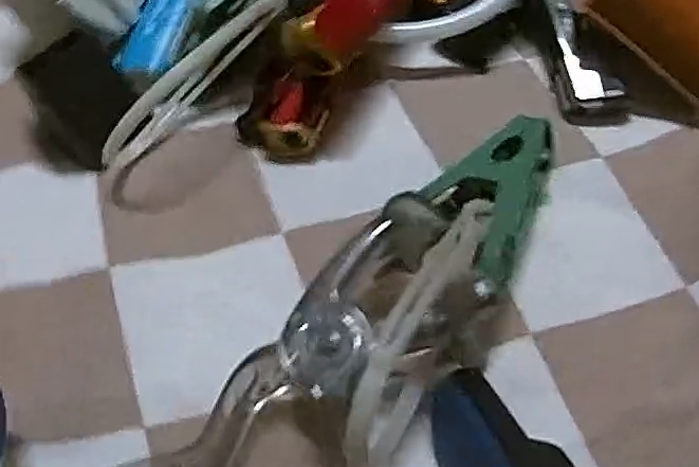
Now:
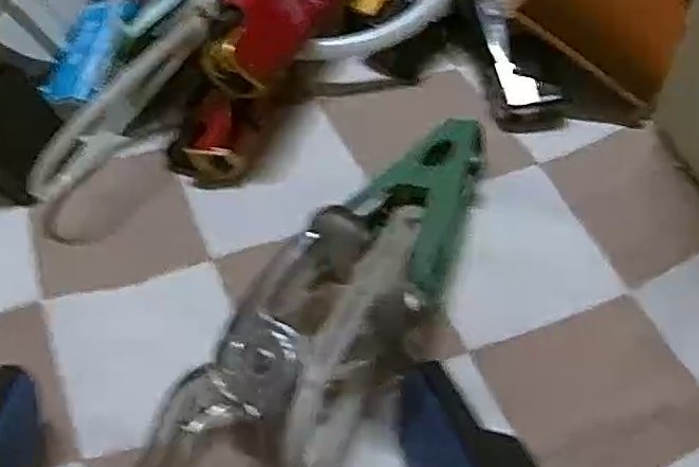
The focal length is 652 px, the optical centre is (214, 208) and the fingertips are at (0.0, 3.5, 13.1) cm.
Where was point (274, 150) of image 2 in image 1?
[345, 129]
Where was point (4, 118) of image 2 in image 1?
[76, 83]
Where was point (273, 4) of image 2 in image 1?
out of view
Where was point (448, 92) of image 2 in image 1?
[517, 88]
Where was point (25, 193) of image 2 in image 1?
[97, 159]
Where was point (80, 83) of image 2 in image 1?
[153, 53]
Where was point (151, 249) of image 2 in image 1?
[221, 220]
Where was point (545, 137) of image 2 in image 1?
[608, 131]
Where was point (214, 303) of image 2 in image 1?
[284, 277]
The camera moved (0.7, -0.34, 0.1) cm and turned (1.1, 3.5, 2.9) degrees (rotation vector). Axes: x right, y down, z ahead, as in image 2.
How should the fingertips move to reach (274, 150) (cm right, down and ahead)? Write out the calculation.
Same point in image 1: (345, 129)
Lens distortion: too large to triangulate
Depth ≈ 15.9 cm
Right of the camera = (x - centre x) · depth / focal length = (274 - 214) · 15.9 / 652 = 1.5 cm
Down from the camera = (y - centre y) · depth / focal length = (150 - 208) · 15.9 / 652 = -1.4 cm
From the fingertips = (right, down, depth) - fingertips = (1.5, -1.4, 15.9) - (0.0, 3.5, 13.1) = (1.5, -4.9, 2.8) cm
Between the fingers? no
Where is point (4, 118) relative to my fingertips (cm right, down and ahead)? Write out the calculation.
Same point in image 1: (76, 83)
Lens distortion: too large to triangulate
Depth ≈ 15.2 cm
Right of the camera ≈ -5.1 cm
Down from the camera ≈ -2.2 cm
From the fingertips = (right, down, depth) - fingertips = (-5.1, -2.2, 15.2) - (0.0, 3.5, 13.1) = (-5.1, -5.7, 2.1) cm
Between the fingers? no
